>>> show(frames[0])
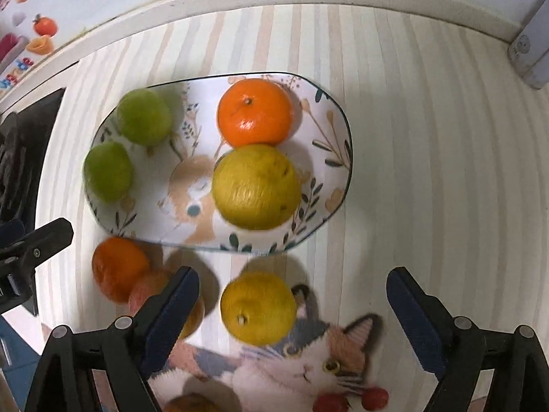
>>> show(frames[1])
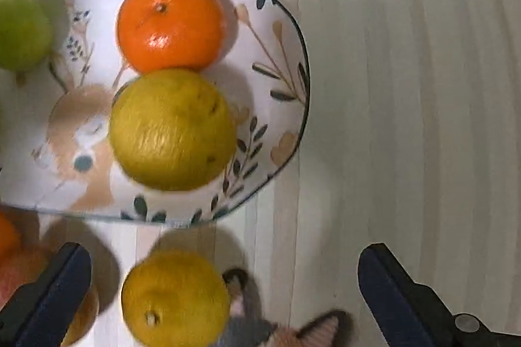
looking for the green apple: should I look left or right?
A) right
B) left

B

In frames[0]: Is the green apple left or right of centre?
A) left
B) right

A

